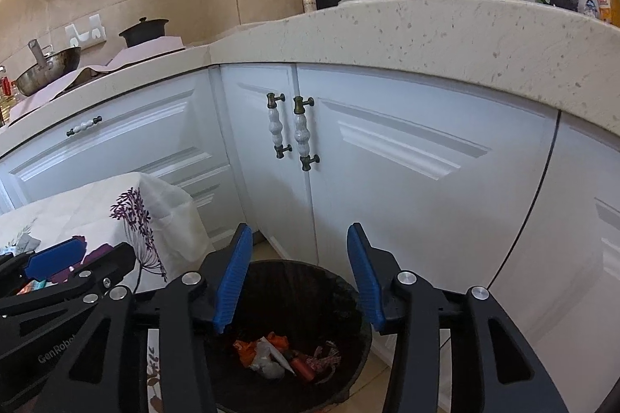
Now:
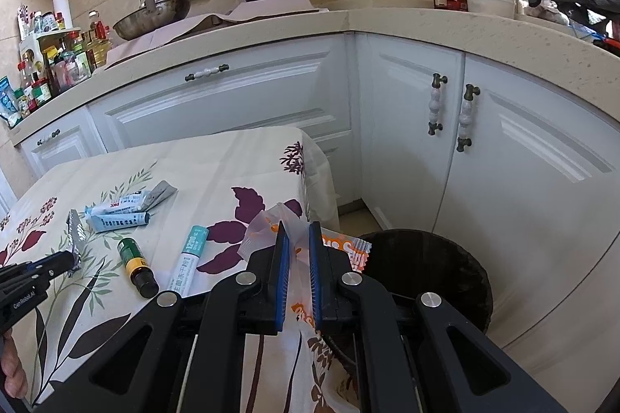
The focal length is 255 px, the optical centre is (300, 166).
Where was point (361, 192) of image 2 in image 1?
[257, 224]
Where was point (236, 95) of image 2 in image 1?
[112, 145]
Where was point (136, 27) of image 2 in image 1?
[32, 83]
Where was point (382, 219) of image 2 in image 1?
[279, 250]
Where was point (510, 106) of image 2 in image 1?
[344, 109]
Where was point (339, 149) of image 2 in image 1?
[222, 185]
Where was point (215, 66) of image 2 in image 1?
[90, 119]
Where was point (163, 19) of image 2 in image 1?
[53, 73]
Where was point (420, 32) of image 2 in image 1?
[253, 53]
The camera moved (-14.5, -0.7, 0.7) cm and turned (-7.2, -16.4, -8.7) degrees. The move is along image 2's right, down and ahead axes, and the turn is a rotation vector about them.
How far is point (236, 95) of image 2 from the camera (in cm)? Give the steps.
Same point in image 1: (112, 145)
Lens distortion: too large to triangulate
Depth ≈ 65.4 cm
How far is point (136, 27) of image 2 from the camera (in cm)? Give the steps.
Same point in image 1: (32, 83)
Lens distortion: too large to triangulate
Depth ≈ 62.6 cm
